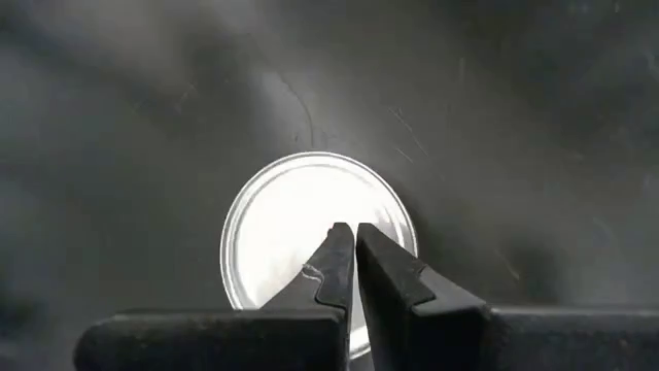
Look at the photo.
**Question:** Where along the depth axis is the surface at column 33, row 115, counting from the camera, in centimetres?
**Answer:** 25.4 cm

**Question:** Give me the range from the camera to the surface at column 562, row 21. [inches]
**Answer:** 6.0 in

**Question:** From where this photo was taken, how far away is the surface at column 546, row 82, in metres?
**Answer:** 0.151 m

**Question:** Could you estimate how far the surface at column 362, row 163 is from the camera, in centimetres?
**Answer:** 17.0 cm

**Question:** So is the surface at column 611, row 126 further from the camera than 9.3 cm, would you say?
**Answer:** yes

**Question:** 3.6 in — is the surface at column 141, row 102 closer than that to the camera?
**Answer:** no

